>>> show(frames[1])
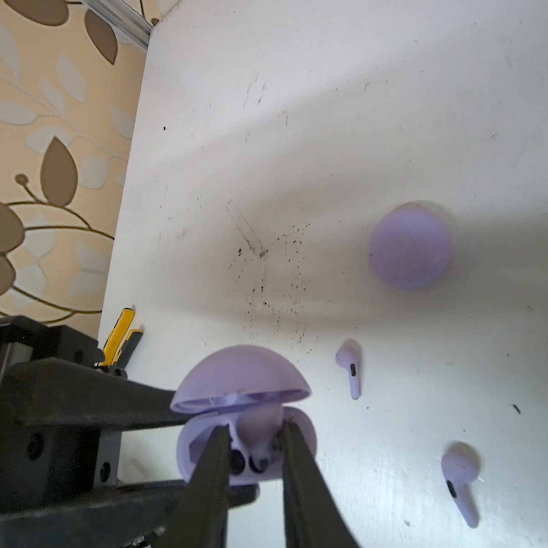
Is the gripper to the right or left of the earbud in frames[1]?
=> Left
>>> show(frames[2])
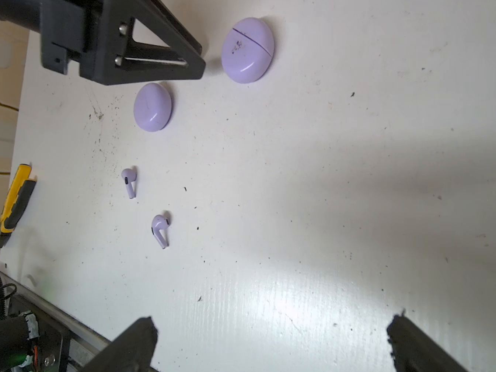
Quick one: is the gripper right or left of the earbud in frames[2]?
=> Right
